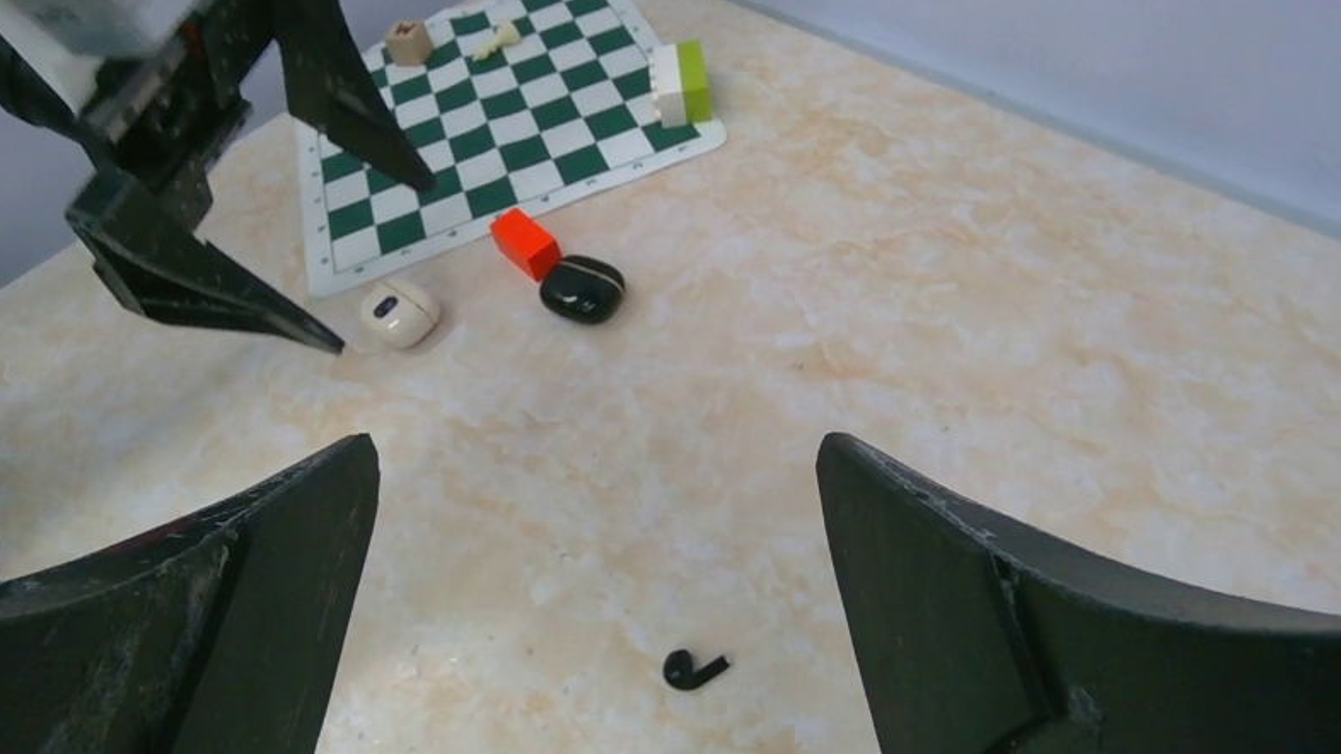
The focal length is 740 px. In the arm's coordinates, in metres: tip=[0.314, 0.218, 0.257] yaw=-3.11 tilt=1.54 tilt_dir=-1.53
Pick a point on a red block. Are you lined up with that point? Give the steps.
Red block: pixel (522, 244)
Spot straight below the gripper: (691, 720)
Error right in the picture ≈ -0.093 m
Error up in the picture ≈ 0.292 m
Picture right, in the arm's axes = (cos(yaw), sin(yaw)) = (cos(-3.11), sin(-3.11)) = (-1.000, -0.032)
Picture up, in the arm's axes = (-sin(yaw), cos(yaw)) = (0.032, -1.000)
Move = error right × picture right + error up × picture up = -0.093 × (-1.000, -0.032) + 0.292 × (0.032, -1.000) = (0.102, -0.289) m
Target = tip + move = (0.314, 0.218) + (0.102, -0.289) = (0.416, -0.071) m
Distance to move = √(0.102² + (-0.289)²) = 0.306 m
Lined up (within 0.02 m)? 0.306 ≥ 0.02, so no
